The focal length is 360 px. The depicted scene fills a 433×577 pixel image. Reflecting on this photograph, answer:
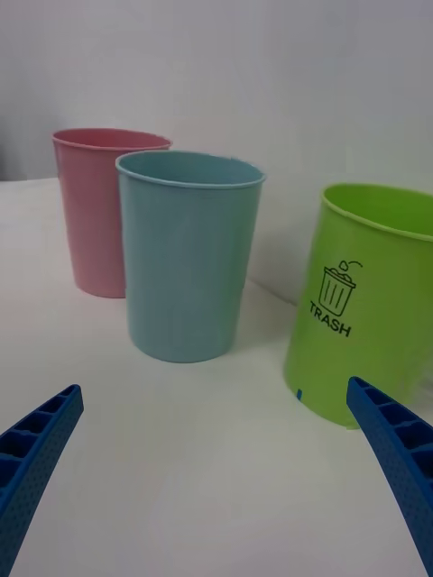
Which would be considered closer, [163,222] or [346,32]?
[163,222]

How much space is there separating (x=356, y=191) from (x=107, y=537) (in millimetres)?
399

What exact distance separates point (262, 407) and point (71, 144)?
38.4 centimetres

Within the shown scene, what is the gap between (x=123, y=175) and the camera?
0.344m

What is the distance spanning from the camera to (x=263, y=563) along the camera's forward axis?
26.2cm

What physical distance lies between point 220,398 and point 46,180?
0.930 m

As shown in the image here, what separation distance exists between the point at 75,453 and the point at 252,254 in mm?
411

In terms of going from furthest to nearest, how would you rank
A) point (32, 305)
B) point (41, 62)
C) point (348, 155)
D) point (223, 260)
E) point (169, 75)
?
point (41, 62)
point (169, 75)
point (32, 305)
point (348, 155)
point (223, 260)

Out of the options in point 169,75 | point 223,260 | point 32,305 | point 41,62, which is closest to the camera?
point 223,260

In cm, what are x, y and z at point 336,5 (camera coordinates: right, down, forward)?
(14.0, -32.6, 39.9)

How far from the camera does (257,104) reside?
1.691ft

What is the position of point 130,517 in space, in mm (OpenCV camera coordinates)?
(-66, 180, 280)

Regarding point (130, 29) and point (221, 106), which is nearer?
point (221, 106)

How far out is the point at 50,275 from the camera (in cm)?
58.5

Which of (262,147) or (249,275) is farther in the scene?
(249,275)

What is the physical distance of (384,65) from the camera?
38.0cm

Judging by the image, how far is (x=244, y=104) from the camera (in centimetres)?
53.2

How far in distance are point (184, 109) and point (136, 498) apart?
1.979 feet

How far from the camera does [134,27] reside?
665 mm

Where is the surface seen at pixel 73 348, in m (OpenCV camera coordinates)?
(-0.174, 0.071, 0.441)

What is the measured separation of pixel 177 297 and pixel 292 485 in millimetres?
215

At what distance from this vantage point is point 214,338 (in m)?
0.434

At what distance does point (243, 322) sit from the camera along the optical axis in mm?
526
